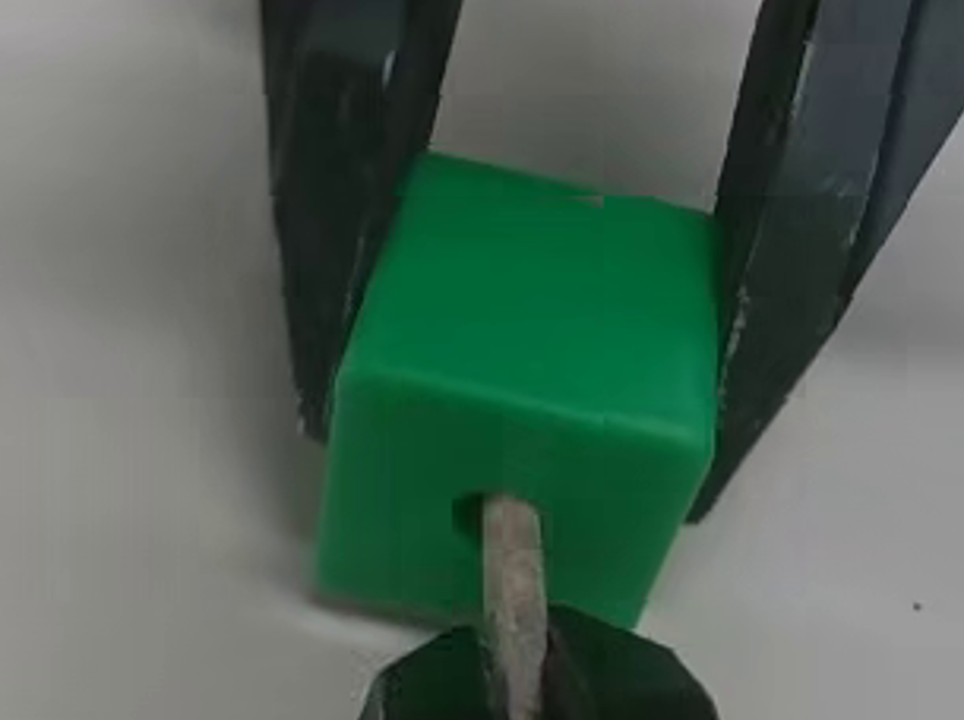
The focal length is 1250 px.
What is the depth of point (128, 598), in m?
0.120
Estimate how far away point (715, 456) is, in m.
0.106
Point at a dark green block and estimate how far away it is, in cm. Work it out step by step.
Pixel: (532, 358)
Edges: (339, 367), (711, 437)
Size in the image = √((711 - 339)² + (437 - 367)²) = 379 px
Real size ≈ 3.0 cm
Distance from the camera = focal length × real size / size in the image = 1250 × 3.0 / 379 = 9.9 cm
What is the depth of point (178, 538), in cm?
12.4
